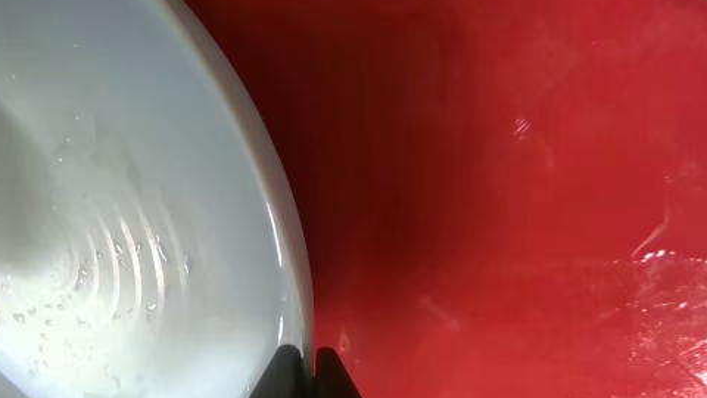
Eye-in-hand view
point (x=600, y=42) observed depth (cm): 8
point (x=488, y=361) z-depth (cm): 10
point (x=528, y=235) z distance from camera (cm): 9
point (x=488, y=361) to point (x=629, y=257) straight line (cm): 3
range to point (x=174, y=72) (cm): 10
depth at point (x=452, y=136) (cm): 9
